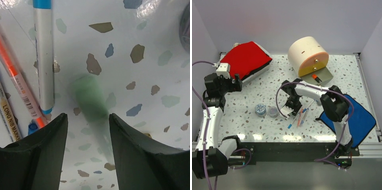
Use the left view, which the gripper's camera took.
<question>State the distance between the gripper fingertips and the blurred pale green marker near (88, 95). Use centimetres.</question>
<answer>2.0 cm.</answer>
